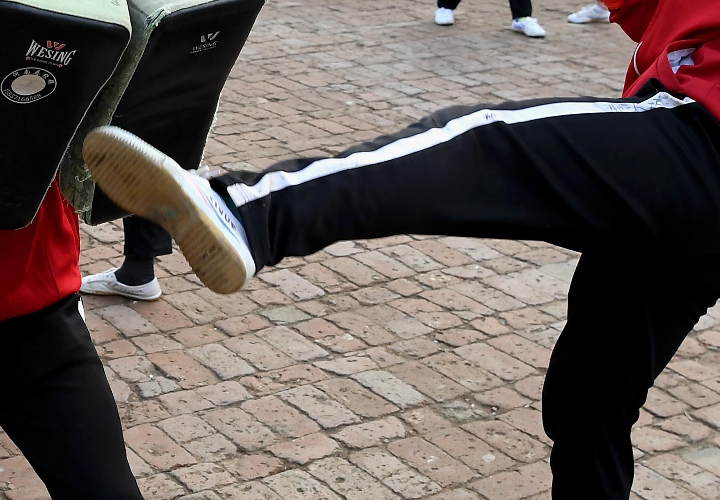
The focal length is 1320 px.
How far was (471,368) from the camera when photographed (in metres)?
4.59

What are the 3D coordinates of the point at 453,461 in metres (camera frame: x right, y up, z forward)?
(0.27, -0.62, 4.01)

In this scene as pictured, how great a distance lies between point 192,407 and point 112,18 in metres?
2.27

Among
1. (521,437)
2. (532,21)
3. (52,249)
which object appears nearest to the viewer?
(52,249)

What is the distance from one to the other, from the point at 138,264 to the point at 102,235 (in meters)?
0.81

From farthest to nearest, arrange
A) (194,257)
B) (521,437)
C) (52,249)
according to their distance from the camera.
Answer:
(521,437) → (52,249) → (194,257)

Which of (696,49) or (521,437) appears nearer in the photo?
(696,49)

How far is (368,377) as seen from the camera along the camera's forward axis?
4.47m

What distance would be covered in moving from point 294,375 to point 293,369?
0.04m

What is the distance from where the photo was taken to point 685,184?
2570 millimetres

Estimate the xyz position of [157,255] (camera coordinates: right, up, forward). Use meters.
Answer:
(-0.74, -0.02, 4.86)

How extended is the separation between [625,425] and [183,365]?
1.81 meters

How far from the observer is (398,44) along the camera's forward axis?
881 centimetres

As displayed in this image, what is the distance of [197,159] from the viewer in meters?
2.68

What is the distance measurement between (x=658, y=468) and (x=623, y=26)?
4.75 ft

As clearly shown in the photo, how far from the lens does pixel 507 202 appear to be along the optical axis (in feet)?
8.23

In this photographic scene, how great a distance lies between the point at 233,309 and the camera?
4.94m

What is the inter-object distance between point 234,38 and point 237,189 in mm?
380

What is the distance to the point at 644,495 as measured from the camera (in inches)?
154

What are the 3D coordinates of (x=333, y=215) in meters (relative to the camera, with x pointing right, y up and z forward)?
(-0.05, 0.06, 2.34)

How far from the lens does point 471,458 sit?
4.03m

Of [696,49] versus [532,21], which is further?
[532,21]
